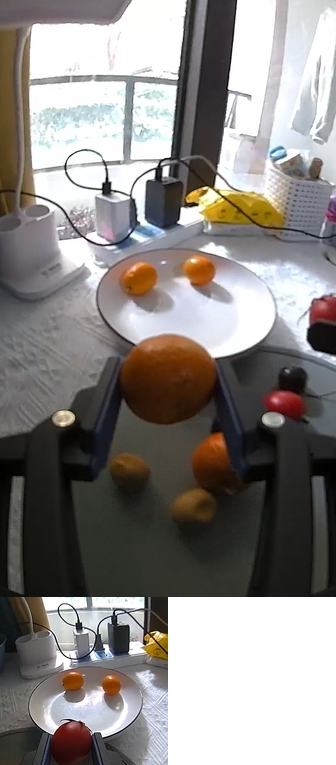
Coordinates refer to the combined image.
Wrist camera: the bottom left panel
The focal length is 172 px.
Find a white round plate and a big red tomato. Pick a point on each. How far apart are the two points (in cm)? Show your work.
White round plate: pixel (50, 710), depth ≈ 28.1 cm
Big red tomato: pixel (71, 744), depth ≈ 10.5 cm
Offset in the image plane ≈ 3.4 cm
Depth offset = 28.1 - 10.5 = 17.6 cm
Total distance = sqrt(offset in the image plane^2 + depth offset^2) = sqrt(3.4^2 + 17.6^2) = 17.9 cm
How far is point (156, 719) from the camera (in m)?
0.24
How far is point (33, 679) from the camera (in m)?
0.38
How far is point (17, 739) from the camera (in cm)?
24.8
